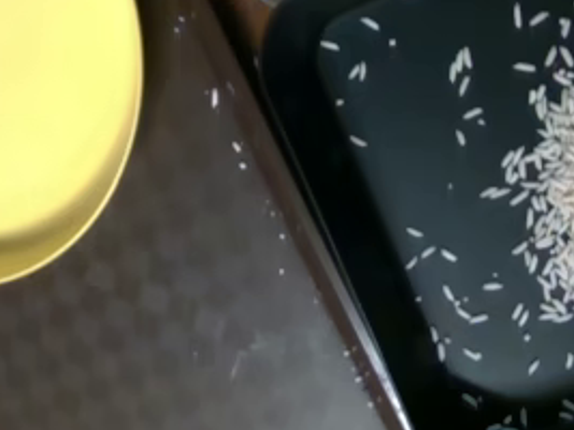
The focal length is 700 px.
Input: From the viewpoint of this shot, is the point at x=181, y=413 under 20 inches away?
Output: Yes
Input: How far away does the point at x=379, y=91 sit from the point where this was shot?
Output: About 9.5 inches
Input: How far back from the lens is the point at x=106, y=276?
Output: About 11.2 inches
